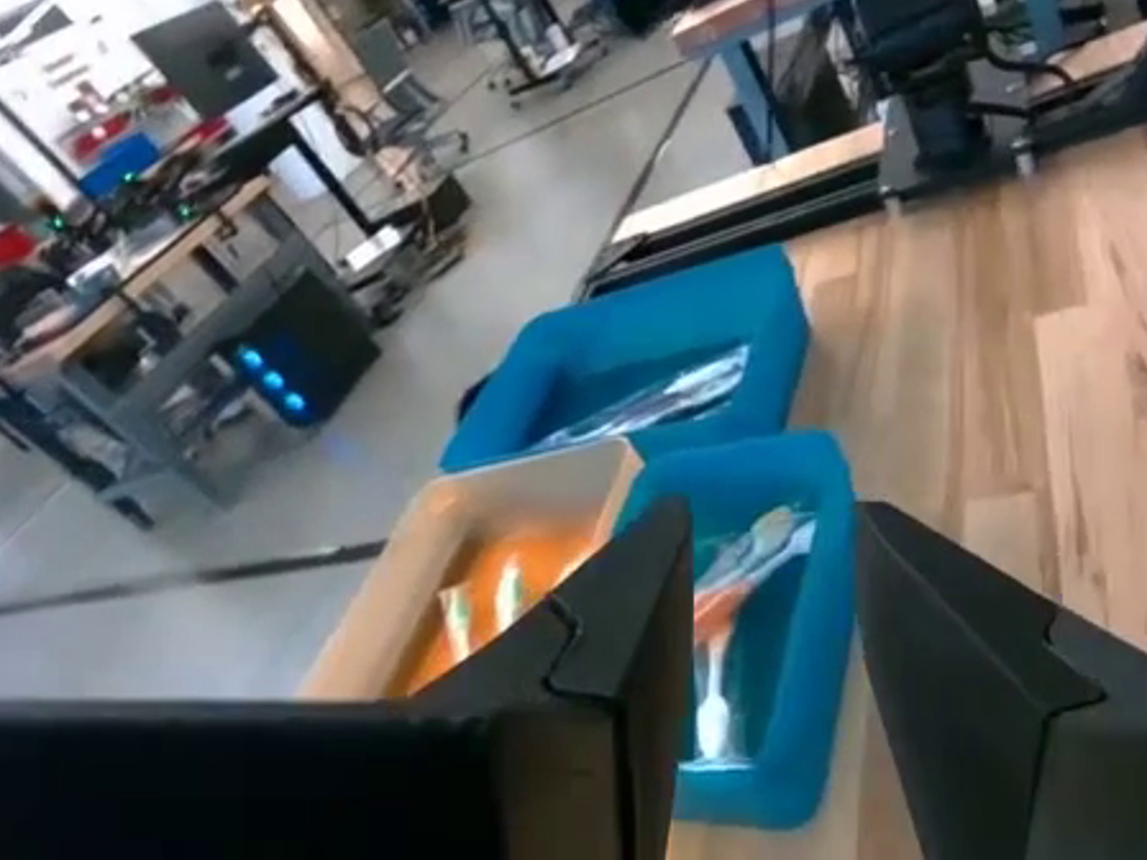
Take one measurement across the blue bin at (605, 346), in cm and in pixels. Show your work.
Physical size: about 27.8 cm
Edges: (457, 431), (809, 327)
Size in the image = sqrt((809 - 457)^2 + (431 - 327)^2) = 367 px
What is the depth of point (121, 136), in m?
4.130
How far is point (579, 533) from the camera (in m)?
0.570
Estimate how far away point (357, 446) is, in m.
3.133
